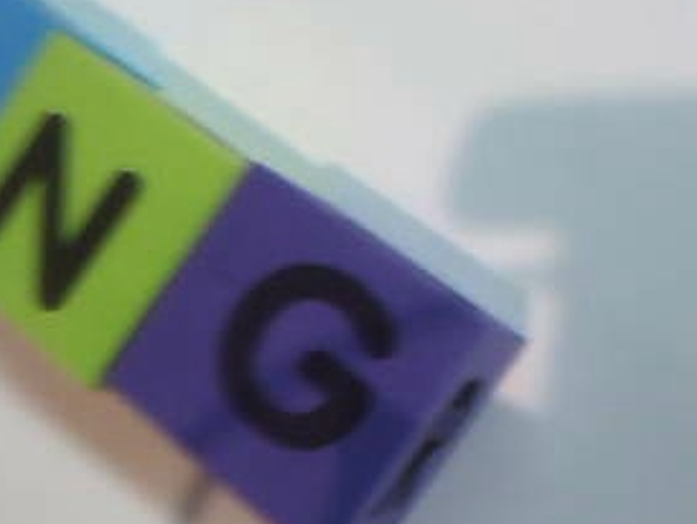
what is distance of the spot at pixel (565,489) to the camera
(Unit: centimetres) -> 23.5 cm.
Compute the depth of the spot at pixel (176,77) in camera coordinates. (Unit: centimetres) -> 26.5 cm.
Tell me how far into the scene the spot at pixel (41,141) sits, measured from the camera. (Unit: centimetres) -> 21.5 cm.
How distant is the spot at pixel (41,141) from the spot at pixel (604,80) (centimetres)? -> 11.3 cm.
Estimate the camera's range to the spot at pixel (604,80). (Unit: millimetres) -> 240 mm.
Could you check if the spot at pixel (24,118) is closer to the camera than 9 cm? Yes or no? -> No.
